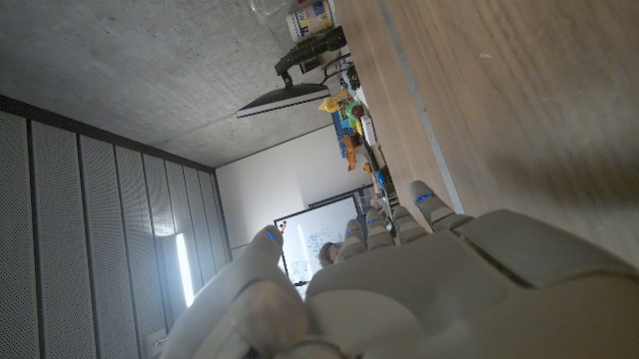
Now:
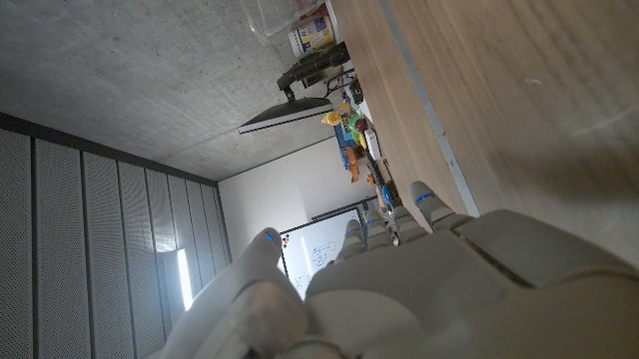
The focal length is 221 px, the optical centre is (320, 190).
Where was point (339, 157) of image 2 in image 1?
[337, 144]
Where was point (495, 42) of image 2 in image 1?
[460, 23]
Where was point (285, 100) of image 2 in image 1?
[282, 85]
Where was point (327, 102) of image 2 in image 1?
[325, 87]
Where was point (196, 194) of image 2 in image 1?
[193, 181]
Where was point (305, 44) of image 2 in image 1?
[303, 28]
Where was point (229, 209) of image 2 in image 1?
[226, 196]
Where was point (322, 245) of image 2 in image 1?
[319, 232]
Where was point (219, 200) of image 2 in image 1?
[216, 188]
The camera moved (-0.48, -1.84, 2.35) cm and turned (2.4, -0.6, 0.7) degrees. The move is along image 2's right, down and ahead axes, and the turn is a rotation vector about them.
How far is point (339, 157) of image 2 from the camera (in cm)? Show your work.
In image 1: (337, 144)
Lens distortion: small
Corrected for the turn = (337, 144) rotated by (-2.4, 0.6, -0.7) degrees = (339, 153)
Parallax in y = 153 - 157 = -4 px, too small to triangulate
Depth ~ 229.2 cm
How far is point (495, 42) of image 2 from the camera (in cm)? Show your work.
In image 1: (460, 23)
Lens distortion: small, but non-square pixels can throw off triangulation
Depth ~ 11.4 cm
